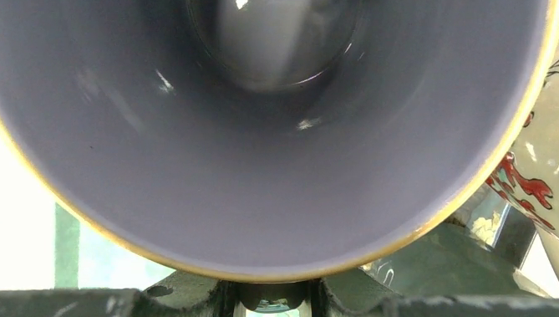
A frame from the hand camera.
how far is pixel (92, 65) from pixel (92, 177) in real life
In cm, please. Just the number.
3.2
Which is farther out, pixel (365, 28) or pixel (92, 177)?
pixel (365, 28)
How far back from the lens is pixel (142, 69)? In cm, please. Just the number.
10.8
